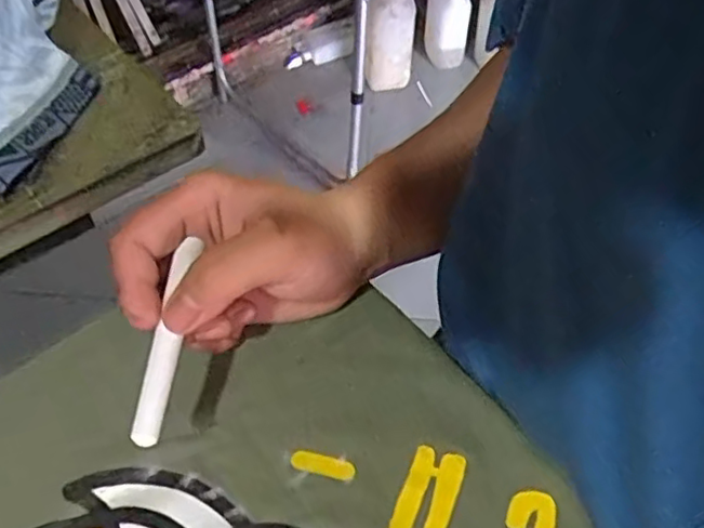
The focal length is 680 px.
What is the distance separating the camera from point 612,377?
0.704 ft

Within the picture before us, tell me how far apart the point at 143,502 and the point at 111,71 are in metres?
0.279

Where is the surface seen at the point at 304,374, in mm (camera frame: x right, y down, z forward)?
(-21, 49, 301)

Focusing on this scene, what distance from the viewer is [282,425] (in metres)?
0.286

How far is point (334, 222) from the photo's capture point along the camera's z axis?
291mm

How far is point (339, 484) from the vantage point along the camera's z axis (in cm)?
27.2

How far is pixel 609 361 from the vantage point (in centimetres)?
21.4

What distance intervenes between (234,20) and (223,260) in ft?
6.306

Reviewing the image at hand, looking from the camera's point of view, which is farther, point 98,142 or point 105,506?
point 98,142

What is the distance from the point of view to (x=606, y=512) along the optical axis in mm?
243

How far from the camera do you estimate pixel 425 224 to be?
1.077 ft

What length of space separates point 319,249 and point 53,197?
18.2 centimetres

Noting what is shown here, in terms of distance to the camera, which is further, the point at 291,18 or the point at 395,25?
the point at 291,18

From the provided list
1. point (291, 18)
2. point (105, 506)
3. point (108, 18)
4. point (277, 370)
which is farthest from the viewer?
point (291, 18)

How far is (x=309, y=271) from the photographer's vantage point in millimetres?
262

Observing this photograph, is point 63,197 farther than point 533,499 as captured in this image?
Yes

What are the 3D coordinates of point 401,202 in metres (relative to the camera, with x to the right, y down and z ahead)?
(0.023, -0.029, 0.321)

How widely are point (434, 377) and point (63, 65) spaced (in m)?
0.294

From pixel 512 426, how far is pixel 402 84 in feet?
5.953

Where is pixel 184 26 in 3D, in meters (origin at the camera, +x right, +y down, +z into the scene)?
(-0.504, -0.713, 2.064)

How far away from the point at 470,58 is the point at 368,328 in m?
1.967

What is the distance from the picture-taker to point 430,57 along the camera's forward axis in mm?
2028

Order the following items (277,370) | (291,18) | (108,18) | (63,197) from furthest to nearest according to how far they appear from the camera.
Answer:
(291,18)
(108,18)
(63,197)
(277,370)
